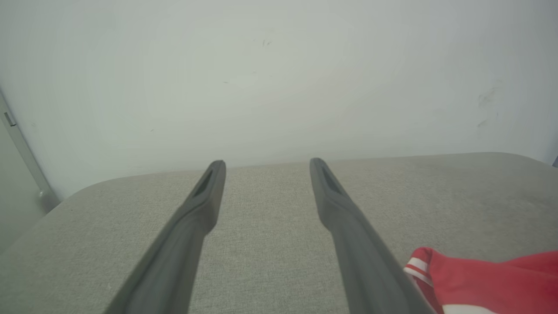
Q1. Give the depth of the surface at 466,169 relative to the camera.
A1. roughly 441 millimeters

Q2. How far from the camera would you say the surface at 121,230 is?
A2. roughly 292 millimeters

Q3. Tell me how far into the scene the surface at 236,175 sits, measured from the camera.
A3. roughly 438 millimeters

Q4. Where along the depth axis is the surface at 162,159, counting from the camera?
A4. roughly 614 millimeters

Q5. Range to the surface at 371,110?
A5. roughly 634 millimeters

